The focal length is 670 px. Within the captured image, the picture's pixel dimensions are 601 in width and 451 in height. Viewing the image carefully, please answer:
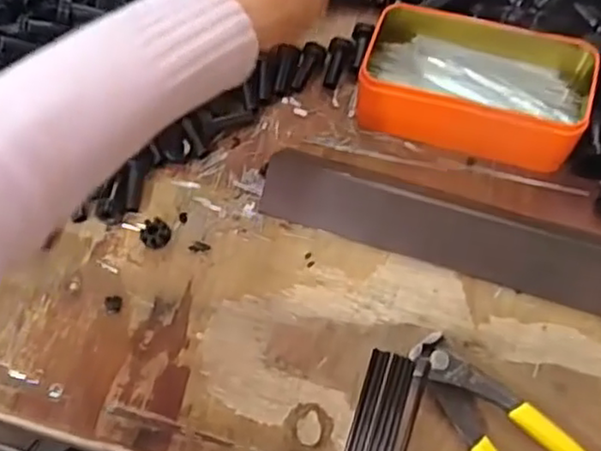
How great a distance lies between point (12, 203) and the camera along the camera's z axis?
25.9 centimetres

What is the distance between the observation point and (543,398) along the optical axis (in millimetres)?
381

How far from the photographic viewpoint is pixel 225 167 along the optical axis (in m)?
0.451

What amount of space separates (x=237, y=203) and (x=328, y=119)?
9.0 centimetres

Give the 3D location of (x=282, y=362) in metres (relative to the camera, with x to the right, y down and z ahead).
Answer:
(-0.011, 0.080, 0.389)

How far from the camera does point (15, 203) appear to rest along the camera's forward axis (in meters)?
0.260

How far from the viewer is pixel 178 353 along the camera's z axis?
15.41 inches

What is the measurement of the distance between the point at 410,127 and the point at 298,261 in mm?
122

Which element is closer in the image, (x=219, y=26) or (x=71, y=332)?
(x=219, y=26)

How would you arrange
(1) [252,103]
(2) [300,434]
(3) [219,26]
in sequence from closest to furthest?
(3) [219,26]
(2) [300,434]
(1) [252,103]

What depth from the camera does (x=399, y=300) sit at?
0.407 m

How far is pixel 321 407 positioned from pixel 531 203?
7.42 inches

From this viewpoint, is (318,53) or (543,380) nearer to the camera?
(543,380)

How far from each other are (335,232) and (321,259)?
20mm

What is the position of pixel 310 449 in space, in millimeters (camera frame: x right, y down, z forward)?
(6, 123, 364)

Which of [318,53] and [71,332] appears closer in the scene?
[71,332]

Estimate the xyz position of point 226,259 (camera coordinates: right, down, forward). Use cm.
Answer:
(-4.7, 2.1, 41.9)

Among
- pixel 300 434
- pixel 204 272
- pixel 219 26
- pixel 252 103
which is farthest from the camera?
pixel 252 103

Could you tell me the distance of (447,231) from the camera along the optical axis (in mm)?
415

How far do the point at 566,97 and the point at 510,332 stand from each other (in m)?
0.173

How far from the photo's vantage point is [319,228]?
426 millimetres

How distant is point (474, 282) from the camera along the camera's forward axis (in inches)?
16.12

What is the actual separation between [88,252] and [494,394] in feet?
0.848
